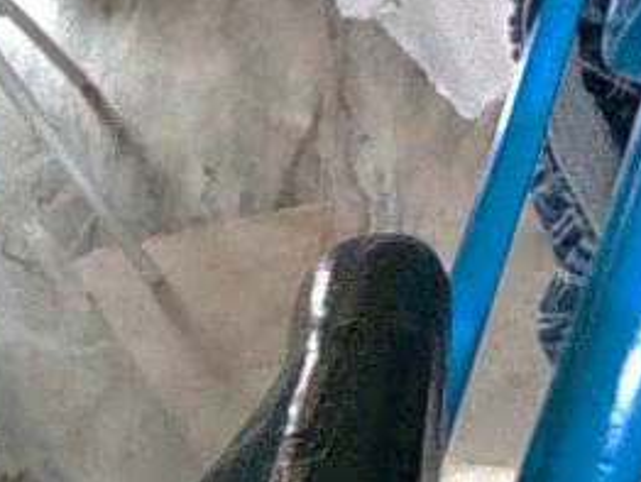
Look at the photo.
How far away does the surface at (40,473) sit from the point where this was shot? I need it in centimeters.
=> 110.9 centimeters
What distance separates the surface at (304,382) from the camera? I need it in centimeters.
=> 7.2 centimeters
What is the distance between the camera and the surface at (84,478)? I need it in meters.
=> 1.084 meters
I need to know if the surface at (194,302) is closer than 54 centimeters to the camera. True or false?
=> false
